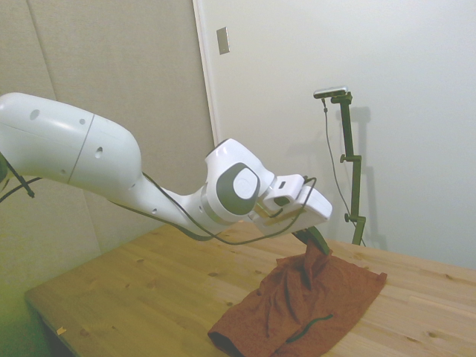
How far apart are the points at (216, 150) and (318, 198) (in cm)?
22.1
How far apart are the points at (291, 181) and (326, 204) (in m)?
0.080
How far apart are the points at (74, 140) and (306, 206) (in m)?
0.404
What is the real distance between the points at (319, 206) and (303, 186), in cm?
4.9
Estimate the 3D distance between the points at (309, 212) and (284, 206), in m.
0.050
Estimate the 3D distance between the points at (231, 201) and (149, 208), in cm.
15.3
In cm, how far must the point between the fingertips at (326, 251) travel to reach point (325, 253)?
1.3
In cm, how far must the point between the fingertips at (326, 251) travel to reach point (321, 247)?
2.9
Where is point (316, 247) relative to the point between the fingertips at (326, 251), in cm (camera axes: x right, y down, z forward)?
-2.7, -1.1, -1.0
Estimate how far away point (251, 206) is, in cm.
52.2
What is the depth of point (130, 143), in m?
0.428
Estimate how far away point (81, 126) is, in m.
0.386
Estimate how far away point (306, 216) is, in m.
0.590
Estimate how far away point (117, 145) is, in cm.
40.8
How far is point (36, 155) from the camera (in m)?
0.365
